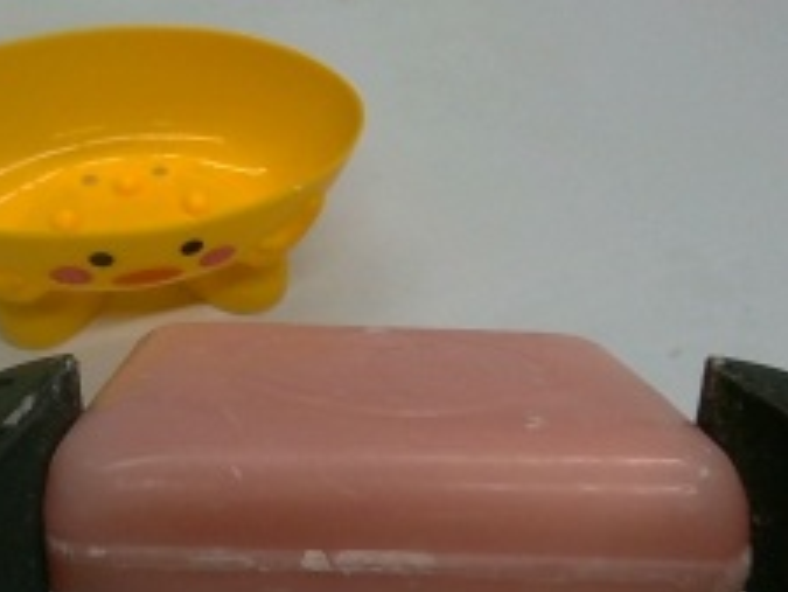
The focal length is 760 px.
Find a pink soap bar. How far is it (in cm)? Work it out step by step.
Location: (379, 495)
Opposite edges: (50, 486), (744, 502)
Span in the image = √((744 − 50)² + (502 − 486)²) = 694 px
Actual span ≈ 7.0 cm
Depth = focal length × actual span / span in the image = 760 × 7.0 / 694 = 7.7 cm
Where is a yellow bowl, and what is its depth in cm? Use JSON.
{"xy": [103, 162], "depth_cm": 22.3}
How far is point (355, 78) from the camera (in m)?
0.298
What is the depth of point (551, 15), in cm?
33.6
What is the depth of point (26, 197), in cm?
21.3
